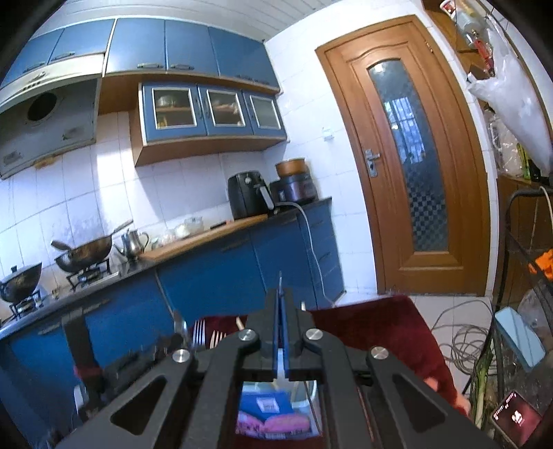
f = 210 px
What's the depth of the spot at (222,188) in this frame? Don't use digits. One hundred forty-nine centimetres.
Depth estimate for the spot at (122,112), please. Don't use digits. Ninety-one centimetres.
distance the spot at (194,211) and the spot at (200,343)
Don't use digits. One hundred four centimetres.
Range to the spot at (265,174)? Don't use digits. One hundred eighty-one centimetres.
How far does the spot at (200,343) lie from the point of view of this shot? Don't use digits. Forty-six centimetres.
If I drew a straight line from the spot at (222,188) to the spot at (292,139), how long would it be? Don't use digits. Sixty-eight centimetres.
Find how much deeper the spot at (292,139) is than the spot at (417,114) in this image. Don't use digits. Sixty-five centimetres.
